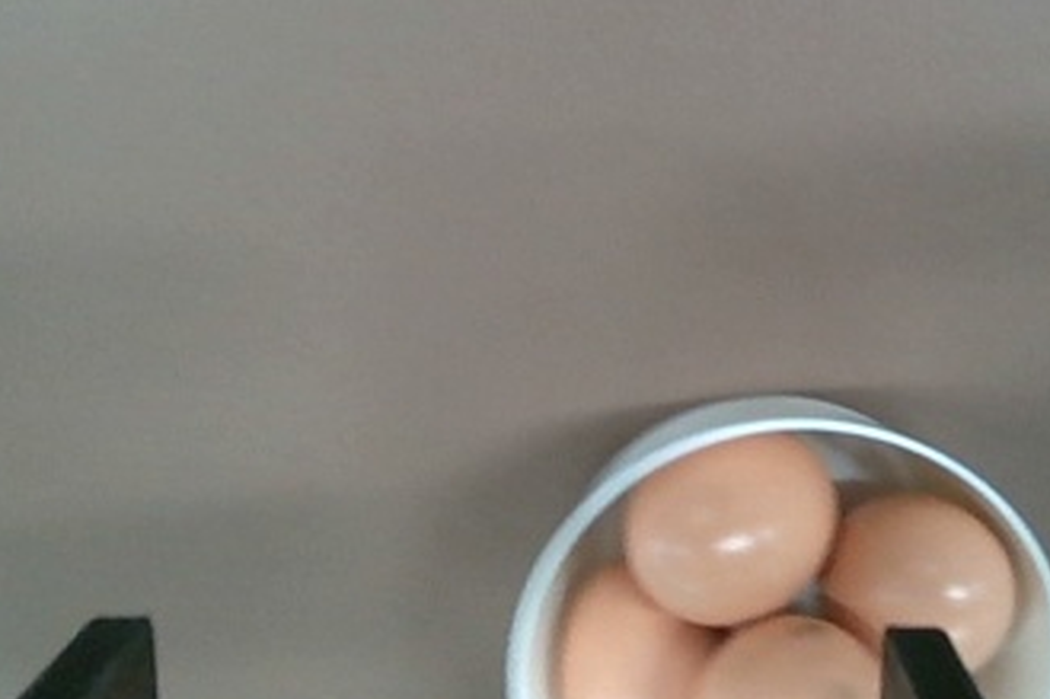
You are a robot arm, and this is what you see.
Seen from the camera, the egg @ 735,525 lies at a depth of 25.1 centimeters.
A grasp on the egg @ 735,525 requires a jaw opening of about 4.6 centimeters.
